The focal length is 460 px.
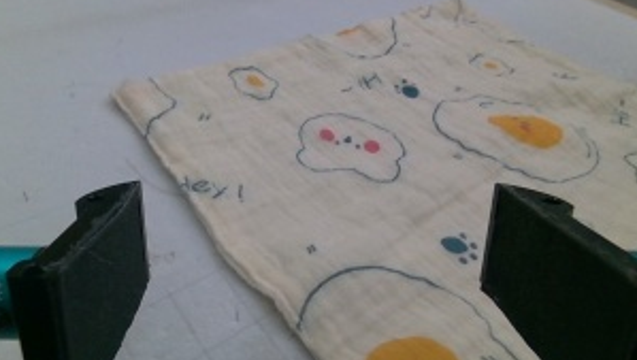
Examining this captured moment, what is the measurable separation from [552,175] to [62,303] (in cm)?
23.9

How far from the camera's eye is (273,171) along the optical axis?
20.5 centimetres

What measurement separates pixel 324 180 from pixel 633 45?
1.102ft

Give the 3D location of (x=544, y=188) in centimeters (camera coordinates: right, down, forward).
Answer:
(10.8, 0.4, 23.4)

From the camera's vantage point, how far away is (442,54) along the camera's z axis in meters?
0.325

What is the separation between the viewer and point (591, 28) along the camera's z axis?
1.369ft

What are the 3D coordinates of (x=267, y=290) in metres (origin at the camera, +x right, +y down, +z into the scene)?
(-0.018, 0.039, 0.159)

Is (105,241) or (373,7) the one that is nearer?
(105,241)

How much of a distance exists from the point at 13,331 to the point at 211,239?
0.346 feet

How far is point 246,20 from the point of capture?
0.312 m

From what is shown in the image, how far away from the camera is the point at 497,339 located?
6.47 inches

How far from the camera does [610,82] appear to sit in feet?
1.112

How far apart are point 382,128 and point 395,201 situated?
0.053 m

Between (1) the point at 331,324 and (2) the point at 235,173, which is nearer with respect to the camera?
(1) the point at 331,324

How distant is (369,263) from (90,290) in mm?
123

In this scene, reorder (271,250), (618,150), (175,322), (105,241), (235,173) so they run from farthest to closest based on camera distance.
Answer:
1. (618,150)
2. (235,173)
3. (271,250)
4. (175,322)
5. (105,241)

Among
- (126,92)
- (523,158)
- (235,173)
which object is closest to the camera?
(235,173)

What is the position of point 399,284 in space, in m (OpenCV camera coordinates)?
(0.029, 0.038, 0.173)

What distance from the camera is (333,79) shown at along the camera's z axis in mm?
274

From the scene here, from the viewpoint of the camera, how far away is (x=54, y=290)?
59 millimetres

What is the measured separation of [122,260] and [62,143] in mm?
140

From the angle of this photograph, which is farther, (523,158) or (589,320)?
(523,158)

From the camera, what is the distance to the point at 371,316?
6.32 inches
